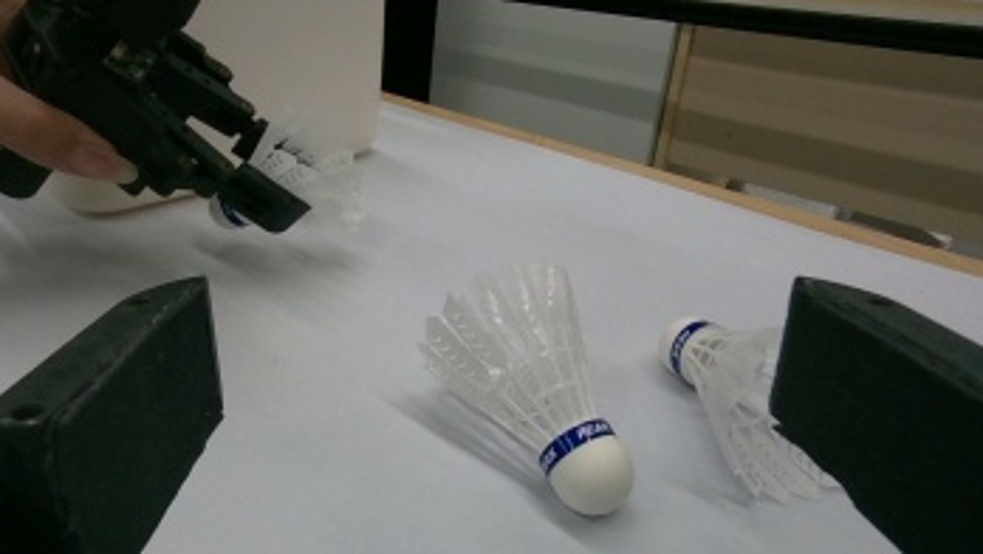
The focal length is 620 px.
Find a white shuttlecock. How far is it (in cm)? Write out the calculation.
Pixel: (504, 354)
Opposite edges: (482, 278), (559, 499)
Span in pixels = sqrt((559 - 482)^2 + (499 - 278)^2) = 234 px
True span: about 7.5 cm
Depth = focal length * true span / span in pixels = 620 * 7.5 / 234 = 19.9 cm
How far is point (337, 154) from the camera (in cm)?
32.9
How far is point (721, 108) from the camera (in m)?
1.408
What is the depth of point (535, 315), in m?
0.209
